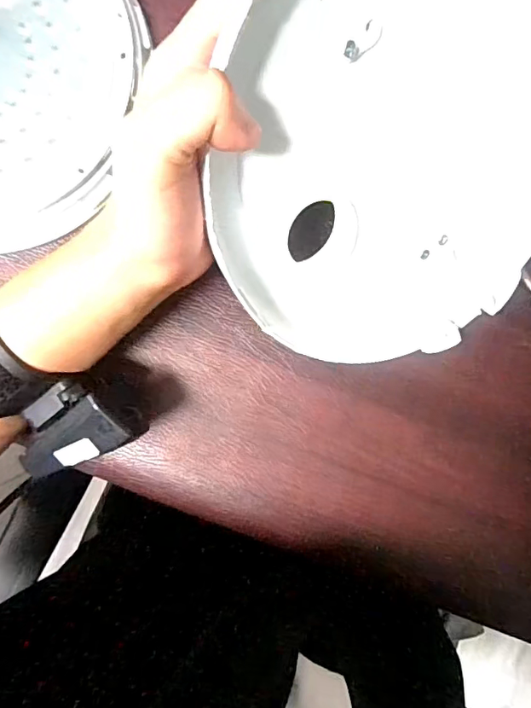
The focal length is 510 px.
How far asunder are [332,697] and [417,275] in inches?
8.40

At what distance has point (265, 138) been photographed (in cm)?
22.9

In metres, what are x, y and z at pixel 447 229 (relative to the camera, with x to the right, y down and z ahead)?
(0.102, -0.069, 0.288)

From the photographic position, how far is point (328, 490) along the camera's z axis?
31.8cm

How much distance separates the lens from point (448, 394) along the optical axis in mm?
321

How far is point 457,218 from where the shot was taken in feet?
0.941

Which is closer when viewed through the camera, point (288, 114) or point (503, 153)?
point (288, 114)

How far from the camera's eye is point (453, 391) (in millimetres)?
321

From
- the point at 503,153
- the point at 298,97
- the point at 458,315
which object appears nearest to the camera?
the point at 298,97

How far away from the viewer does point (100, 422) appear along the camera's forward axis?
25.2 cm

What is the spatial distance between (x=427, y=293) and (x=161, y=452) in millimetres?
185

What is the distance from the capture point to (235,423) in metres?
0.317

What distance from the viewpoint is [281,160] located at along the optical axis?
0.236 m

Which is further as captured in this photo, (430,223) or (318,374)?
(318,374)

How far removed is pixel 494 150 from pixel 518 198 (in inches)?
1.28

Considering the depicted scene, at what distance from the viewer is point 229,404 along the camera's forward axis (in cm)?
31.7

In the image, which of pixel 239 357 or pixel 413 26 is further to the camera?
pixel 239 357

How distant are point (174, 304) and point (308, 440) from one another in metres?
0.118

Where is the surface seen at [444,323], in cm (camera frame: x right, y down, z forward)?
(10.8, -1.8, 30.9)

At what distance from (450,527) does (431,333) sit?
12.9cm

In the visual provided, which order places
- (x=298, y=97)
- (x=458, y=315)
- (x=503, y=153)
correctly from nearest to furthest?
(x=298, y=97) → (x=503, y=153) → (x=458, y=315)

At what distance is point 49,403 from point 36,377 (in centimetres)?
1.8

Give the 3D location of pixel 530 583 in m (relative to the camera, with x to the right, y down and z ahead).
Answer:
(0.171, 0.149, 0.320)
